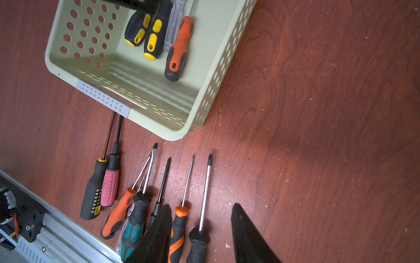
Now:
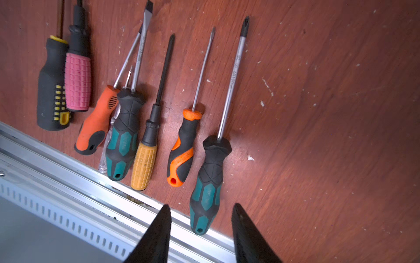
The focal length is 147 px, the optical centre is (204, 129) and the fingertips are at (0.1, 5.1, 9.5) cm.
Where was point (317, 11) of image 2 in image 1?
[253, 148]
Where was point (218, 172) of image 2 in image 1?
[200, 260]
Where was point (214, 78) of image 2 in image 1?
[196, 184]
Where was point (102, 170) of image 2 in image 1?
[117, 251]
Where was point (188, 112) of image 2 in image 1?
[178, 211]
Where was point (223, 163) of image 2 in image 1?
[206, 250]
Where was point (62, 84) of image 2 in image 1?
[100, 188]
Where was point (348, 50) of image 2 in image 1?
[278, 171]
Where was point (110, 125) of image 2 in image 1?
[126, 216]
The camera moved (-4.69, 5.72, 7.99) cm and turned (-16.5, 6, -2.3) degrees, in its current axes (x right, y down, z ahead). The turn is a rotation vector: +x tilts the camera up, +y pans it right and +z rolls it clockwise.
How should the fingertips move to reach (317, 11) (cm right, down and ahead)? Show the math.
Match in image 1: (253, 148)
Lens distortion: small, but non-square pixels can throw off triangulation
Estimated depth ≈ 11.9 cm
Right of the camera ≈ 9.2 cm
Down from the camera ≈ -8.9 cm
Offset = (right, down, depth) − fingertips = (9.2, -8.9, 11.9) − (0.1, 5.1, 9.5) = (9.1, -14.0, 2.4) cm
If I closed now, would that point be between the fingertips? no
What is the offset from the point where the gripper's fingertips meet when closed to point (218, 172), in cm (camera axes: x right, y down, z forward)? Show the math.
Match in image 1: (200, 260)
Lens distortion: small
Corrected for the turn = (200, 260) rotated by (16.5, -6, 2.3) degrees = (183, 198)
Parallax in x = 183 − 218 = -35 px
Pixels from centre = 183 − 204 = -21 px
Depth = (focal length × move right − pixels from centre × move ahead) ÷ parallax = (147 × (-4.69) − (-21) × 7.99) ÷ (-35) = (-689.43 − (-167.79)) ÷ (-35) = -521.64 ÷ (-35) = 14.9 cm
Right of the camera ≈ 1.4 cm
Down from the camera ≈ 4.0 cm
Offset = (right, down, depth) − fingertips = (1.4, 4.0, 14.9) − (0.1, 5.1, 9.5) = (1.3, -1.1, 5.4) cm
If I closed now, would that point be between the fingertips? no
